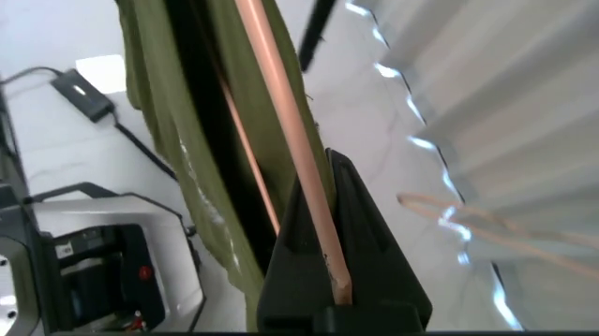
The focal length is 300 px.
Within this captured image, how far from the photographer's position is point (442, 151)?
1.356 metres

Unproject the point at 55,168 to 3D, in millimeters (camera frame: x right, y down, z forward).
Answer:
(-818, 3, 1003)

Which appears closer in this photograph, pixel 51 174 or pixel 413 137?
pixel 51 174

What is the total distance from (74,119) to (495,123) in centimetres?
151.1

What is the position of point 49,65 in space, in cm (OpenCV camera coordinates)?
(-92.4, -37.7, 110.2)

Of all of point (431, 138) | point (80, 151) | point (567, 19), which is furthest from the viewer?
point (431, 138)

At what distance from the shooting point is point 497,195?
111.8cm

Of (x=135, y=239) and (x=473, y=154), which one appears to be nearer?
(x=135, y=239)

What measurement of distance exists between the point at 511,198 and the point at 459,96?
42.7 centimetres

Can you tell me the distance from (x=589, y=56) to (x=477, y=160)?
486 millimetres

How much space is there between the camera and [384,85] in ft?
4.781

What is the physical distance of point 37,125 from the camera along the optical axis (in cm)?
102.9

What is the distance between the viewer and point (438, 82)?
4.176 ft

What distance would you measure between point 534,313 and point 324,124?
1055 mm

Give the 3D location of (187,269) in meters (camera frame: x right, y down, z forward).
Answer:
(-0.316, 0.286, 0.854)

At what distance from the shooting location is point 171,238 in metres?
0.870

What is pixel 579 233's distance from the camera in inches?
34.53

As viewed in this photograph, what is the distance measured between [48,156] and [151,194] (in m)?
0.356

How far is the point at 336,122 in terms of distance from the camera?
4.342 feet

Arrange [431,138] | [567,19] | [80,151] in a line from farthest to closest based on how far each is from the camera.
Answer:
[431,138], [80,151], [567,19]

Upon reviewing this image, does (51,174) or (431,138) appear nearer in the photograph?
(51,174)

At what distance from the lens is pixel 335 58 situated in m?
1.427

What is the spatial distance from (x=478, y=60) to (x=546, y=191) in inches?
19.52
